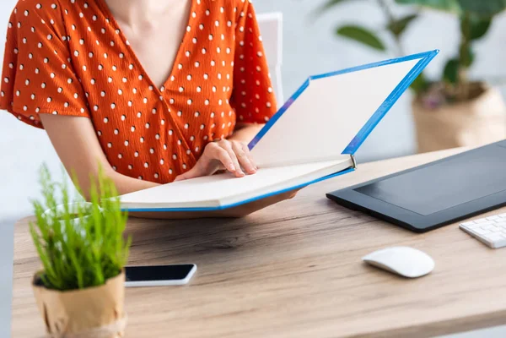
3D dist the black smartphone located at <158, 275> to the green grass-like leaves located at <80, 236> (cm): 29
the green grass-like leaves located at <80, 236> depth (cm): 113
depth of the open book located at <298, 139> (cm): 159
